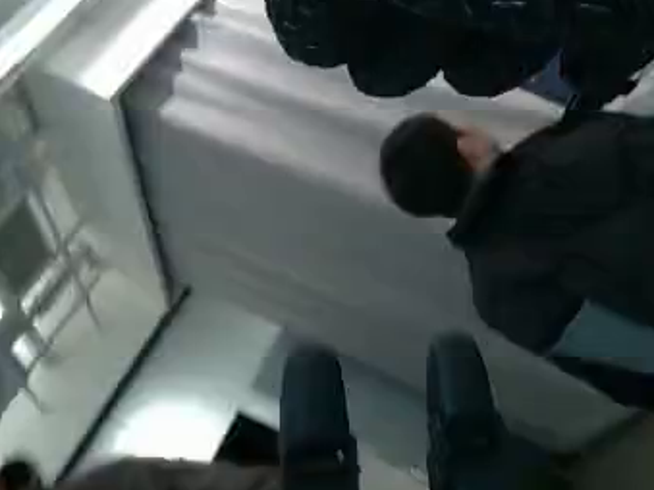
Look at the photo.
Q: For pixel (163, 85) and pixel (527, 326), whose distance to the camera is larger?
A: pixel (163, 85)
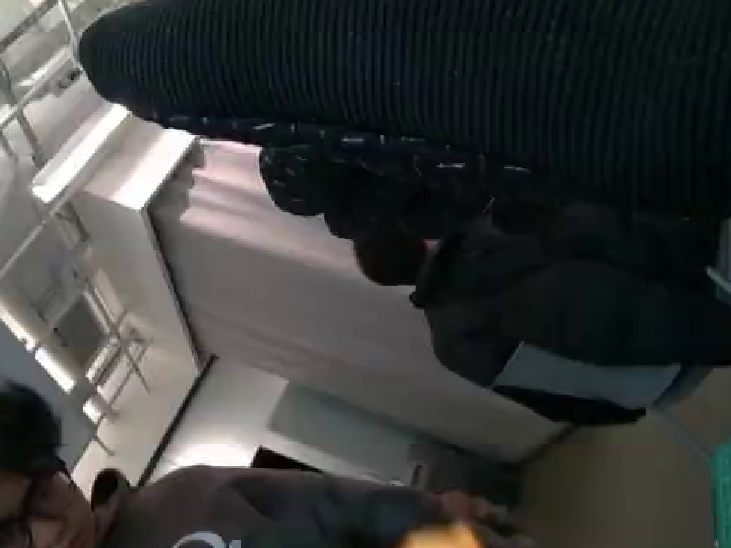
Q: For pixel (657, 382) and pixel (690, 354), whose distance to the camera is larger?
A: pixel (657, 382)
